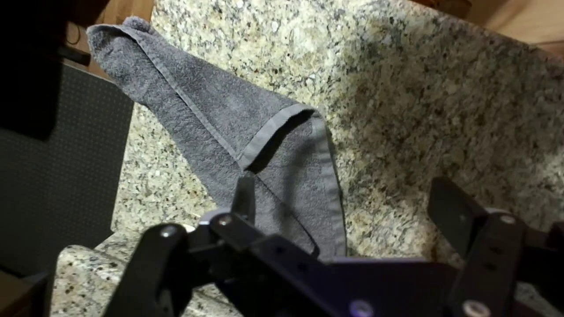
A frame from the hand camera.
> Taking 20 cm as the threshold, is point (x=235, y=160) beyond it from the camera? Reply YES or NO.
YES
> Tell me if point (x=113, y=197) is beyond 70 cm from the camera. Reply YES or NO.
YES
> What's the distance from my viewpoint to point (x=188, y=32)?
45.6 cm
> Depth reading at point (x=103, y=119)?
146.3 cm
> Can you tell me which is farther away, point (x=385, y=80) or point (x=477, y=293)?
point (x=385, y=80)
